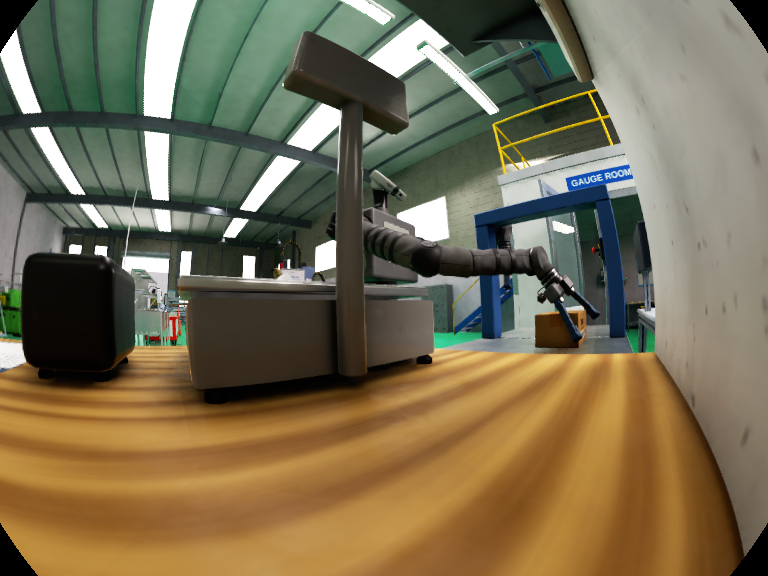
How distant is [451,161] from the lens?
33.164 ft

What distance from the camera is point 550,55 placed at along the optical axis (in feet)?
4.639

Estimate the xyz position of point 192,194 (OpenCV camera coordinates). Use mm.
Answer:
(-10969, -5356, 12210)

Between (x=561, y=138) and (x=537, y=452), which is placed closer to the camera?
(x=537, y=452)

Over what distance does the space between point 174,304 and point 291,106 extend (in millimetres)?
17962

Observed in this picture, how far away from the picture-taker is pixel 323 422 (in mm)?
160

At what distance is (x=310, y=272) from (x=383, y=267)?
9.211 m

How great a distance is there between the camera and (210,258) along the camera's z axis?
67.751ft

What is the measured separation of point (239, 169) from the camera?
10741mm

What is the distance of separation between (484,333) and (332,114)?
9.501 m

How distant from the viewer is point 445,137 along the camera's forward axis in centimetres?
948.6

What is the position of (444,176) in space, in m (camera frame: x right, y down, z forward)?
(2.500, -4.608, 10.386)

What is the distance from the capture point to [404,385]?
0.249 metres

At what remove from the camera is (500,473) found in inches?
3.53

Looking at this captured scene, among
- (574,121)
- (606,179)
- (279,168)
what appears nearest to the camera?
(606,179)

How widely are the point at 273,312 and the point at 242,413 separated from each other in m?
0.091

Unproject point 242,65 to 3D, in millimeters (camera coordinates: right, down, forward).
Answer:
(-3927, -6175, 4998)

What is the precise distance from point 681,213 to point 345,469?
239 mm

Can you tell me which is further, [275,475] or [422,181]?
[422,181]

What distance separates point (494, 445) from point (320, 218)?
19130mm

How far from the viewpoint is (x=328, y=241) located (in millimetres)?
16948

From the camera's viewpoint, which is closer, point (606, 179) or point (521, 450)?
point (521, 450)

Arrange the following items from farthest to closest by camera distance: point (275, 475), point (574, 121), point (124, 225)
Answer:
point (124, 225) → point (574, 121) → point (275, 475)
